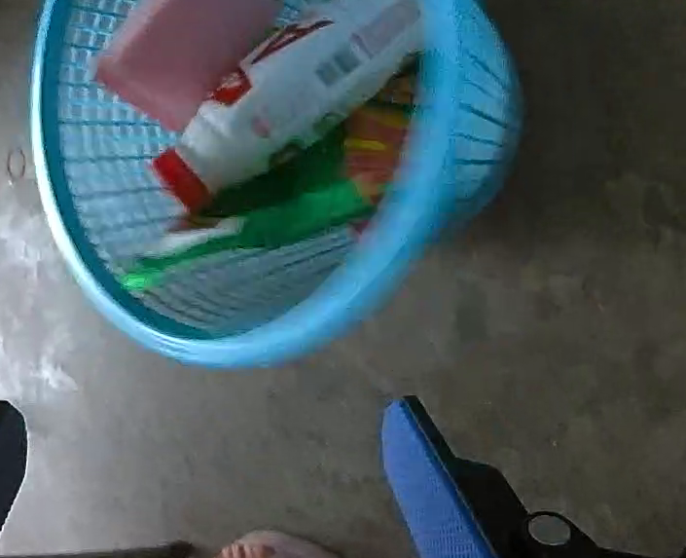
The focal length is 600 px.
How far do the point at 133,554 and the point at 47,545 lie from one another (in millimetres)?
224

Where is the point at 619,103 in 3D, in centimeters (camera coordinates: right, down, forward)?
(18.6, -10.9, 35.1)

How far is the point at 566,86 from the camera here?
36.5 cm

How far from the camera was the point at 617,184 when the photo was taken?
0.362 m

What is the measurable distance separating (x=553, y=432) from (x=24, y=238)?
2.002 feet

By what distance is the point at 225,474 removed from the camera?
55.3 centimetres

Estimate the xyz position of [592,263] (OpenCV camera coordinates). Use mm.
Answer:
(170, -9, 381)

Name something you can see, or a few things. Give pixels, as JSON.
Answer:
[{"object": "basket", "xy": [479, 87]}]

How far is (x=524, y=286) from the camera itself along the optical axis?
0.406 m

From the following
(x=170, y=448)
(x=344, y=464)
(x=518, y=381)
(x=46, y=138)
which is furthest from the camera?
(x=170, y=448)

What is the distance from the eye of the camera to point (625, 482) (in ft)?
1.264

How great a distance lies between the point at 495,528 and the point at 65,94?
0.993 feet

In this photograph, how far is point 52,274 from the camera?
2.065ft

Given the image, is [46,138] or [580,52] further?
[580,52]

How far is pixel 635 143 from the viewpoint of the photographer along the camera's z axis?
0.351m

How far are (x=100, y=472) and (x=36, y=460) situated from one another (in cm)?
14.0

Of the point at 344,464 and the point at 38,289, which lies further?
the point at 38,289

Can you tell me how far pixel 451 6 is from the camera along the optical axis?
0.587 ft
